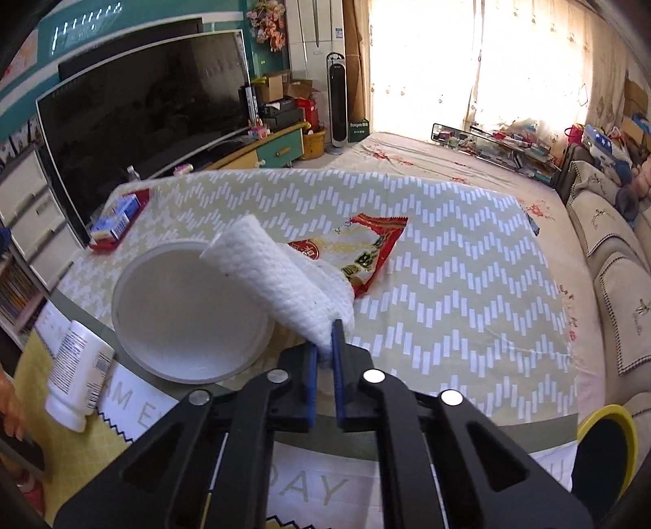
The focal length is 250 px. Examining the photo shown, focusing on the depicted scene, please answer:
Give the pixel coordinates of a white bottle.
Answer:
(79, 378)

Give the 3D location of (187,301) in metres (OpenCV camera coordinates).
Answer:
(-0.078, 0.020, 0.127)

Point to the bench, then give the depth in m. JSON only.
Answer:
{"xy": [467, 285], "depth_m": 0.182}

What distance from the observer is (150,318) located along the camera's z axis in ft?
0.393

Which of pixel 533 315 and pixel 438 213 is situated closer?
pixel 533 315

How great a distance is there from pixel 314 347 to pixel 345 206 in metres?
0.172

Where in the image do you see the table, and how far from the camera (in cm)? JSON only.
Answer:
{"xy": [467, 260], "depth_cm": 19.6}

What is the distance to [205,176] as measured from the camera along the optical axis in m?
0.311

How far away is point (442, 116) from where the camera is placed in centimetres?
199.0

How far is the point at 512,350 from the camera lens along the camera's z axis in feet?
0.461

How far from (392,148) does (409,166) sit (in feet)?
1.267

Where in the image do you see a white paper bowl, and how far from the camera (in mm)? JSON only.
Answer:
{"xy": [183, 321], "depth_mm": 129}

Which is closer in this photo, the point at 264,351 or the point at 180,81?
the point at 264,351

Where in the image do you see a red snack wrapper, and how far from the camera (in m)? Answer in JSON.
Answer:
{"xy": [374, 243], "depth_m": 0.194}

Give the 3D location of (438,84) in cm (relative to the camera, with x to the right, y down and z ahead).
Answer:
(113.1, -179.2, 179.3)

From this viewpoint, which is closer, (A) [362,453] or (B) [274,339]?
(A) [362,453]

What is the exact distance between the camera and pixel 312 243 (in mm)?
207

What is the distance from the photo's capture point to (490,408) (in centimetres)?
11.7

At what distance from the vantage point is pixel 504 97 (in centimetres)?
148.5

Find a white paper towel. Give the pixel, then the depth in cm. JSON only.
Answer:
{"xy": [276, 280], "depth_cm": 10.2}

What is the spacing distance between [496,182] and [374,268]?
1845mm

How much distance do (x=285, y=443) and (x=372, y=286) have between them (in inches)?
5.00

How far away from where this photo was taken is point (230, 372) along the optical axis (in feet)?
0.451
